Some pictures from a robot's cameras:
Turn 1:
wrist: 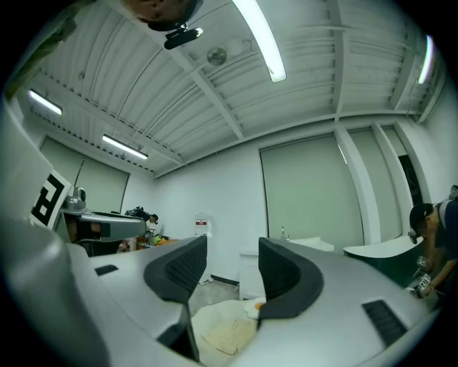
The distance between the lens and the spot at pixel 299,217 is 1.5 meters.
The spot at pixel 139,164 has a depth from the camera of 3.0 meters.
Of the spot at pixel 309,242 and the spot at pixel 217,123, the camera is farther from the spot at pixel 217,123.
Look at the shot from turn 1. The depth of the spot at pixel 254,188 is 1.8 meters.
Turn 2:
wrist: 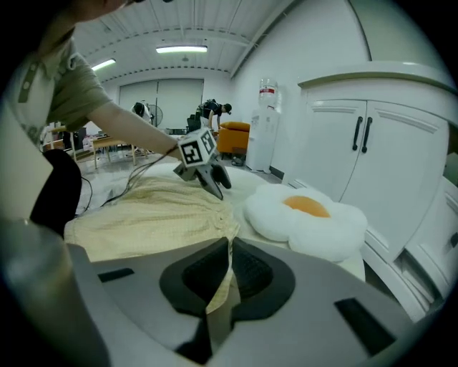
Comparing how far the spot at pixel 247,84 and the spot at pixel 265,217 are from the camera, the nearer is the spot at pixel 265,217.
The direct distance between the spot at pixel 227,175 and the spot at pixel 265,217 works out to 0.2 meters.
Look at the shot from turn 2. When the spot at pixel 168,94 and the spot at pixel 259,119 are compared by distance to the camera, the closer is the spot at pixel 259,119.
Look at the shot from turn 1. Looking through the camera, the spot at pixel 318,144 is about 1.6 meters away.
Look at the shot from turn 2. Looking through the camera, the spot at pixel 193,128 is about 3.1 meters away.
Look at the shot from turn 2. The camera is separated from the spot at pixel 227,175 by 0.4 meters.
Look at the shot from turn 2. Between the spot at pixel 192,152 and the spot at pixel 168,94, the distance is 4.5 meters.
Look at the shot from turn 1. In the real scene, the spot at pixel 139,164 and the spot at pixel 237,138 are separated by 3.4 meters, point to point.
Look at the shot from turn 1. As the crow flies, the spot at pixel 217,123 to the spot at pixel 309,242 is 2.4 meters.
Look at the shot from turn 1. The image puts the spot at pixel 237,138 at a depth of 2.1 meters.
